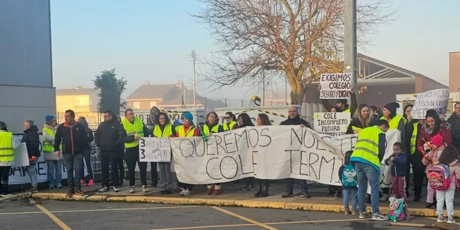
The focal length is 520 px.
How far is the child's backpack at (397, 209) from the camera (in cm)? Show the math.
Opposite edges: (394, 197), (394, 221)
Actual span ≈ 38.6 cm
Span in pixels = 221 − 197 = 24 px
Distance = focal length × actual span / span in pixels = 520 × 38.6 / 24 = 836.3 cm
